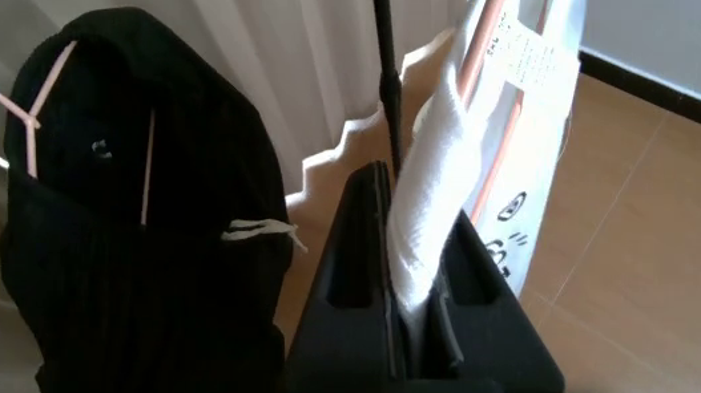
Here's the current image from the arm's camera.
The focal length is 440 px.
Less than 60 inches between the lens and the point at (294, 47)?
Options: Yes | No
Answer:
Yes
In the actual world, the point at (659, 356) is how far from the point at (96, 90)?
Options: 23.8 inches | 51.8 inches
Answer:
51.8 inches
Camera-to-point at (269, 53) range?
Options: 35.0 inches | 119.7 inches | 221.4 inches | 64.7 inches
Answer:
35.0 inches
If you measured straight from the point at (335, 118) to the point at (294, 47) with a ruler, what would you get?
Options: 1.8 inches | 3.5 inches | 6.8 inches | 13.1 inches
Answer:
13.1 inches
